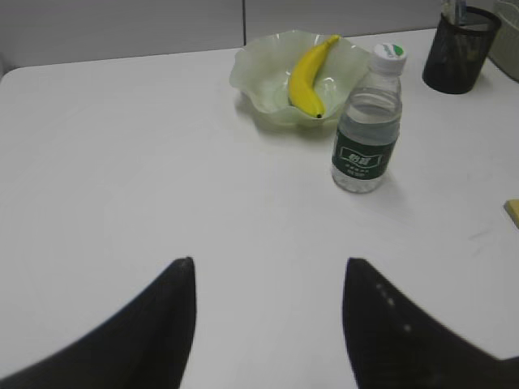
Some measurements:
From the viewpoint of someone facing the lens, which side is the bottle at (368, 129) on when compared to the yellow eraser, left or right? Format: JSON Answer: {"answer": "right"}
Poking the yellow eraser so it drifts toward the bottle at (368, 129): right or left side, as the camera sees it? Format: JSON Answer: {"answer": "right"}
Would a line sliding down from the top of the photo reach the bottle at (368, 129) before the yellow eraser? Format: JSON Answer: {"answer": "yes"}
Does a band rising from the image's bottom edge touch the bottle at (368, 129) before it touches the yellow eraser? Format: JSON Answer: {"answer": "no"}
